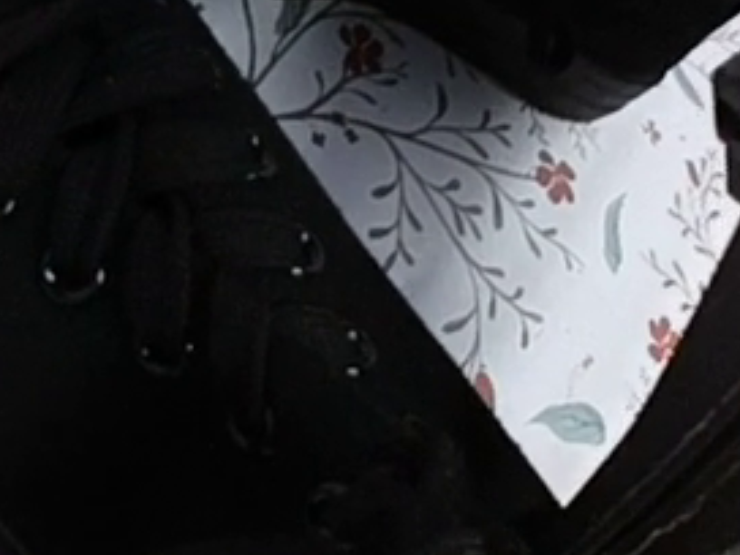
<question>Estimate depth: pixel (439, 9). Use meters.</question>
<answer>0.23 m</answer>
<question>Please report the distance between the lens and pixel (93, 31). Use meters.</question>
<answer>0.13 m</answer>
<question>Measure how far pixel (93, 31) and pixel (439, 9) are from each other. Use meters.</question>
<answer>0.13 m</answer>
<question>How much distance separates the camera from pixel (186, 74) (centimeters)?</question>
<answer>13 cm</answer>
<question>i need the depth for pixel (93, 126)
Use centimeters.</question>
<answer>12 cm</answer>
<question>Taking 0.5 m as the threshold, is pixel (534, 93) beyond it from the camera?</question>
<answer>no</answer>
